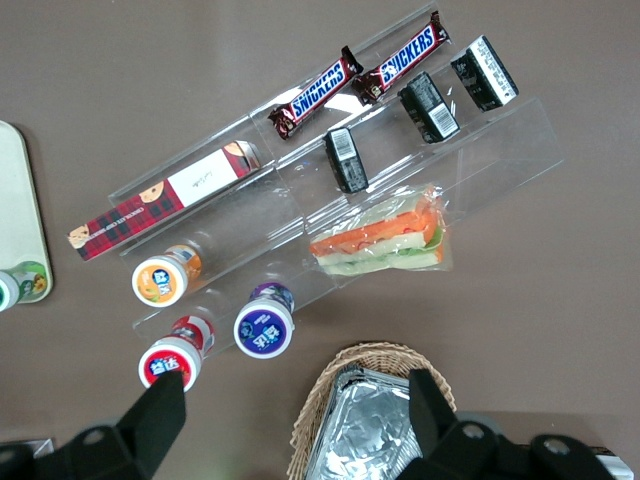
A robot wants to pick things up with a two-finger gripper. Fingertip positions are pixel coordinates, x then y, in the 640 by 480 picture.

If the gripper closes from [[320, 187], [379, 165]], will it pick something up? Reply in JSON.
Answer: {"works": true}

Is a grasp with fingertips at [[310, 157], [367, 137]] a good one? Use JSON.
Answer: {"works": true}

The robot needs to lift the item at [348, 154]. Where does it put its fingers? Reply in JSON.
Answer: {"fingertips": [[324, 169], [365, 153]]}

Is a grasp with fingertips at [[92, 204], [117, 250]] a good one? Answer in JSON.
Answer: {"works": false, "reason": "off_balance"}

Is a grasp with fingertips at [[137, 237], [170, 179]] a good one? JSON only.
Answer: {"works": false, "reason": "too_narrow"}

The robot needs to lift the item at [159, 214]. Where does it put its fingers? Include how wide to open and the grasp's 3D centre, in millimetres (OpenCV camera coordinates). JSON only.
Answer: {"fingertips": [[155, 179], [181, 222]], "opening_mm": 61, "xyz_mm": [-196, -50, 483]}

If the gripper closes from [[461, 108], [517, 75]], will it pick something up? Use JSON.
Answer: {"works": true}

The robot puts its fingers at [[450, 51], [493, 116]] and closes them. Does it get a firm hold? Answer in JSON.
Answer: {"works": true}

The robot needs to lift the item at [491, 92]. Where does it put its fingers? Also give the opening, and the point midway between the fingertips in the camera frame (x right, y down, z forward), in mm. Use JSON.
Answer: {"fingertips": [[457, 93], [505, 63]], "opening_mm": 63, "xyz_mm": [178, -184, 434]}

